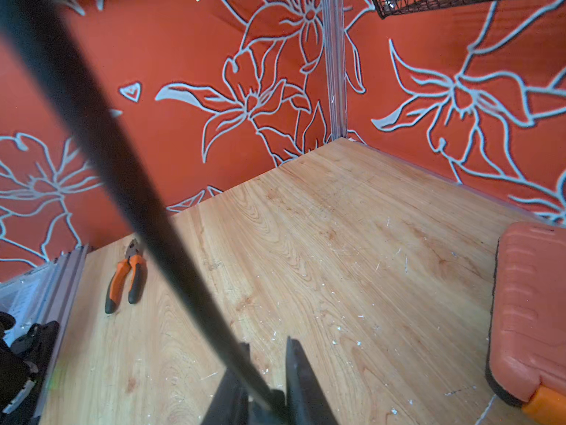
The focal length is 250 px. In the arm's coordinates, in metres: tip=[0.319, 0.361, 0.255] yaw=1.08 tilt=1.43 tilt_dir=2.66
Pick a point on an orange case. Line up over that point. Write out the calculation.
Orange case: at (558, 333)
Where the gripper would land: below the image
Error right in the image ~ 0.237 m
Error up in the image ~ 0.071 m
Image right, in the arm's axes = (cos(yaw), sin(yaw)) = (cos(1.08), sin(1.08)) = (0.471, 0.882)
Image up, in the arm's axes = (-sin(yaw), cos(yaw)) = (-0.882, 0.471)
Move = error right * image right + error up * image up = 0.237 * (0.471, 0.882) + 0.071 * (-0.882, 0.471) = (0.049, 0.242) m
Target = tip + move = (0.319, 0.361) + (0.049, 0.242) = (0.368, 0.603) m
Length of the move = sqrt(0.049**2 + 0.242**2) = 0.247 m
Lined up already (within 0.02 m)? 0.247 >= 0.02, so no
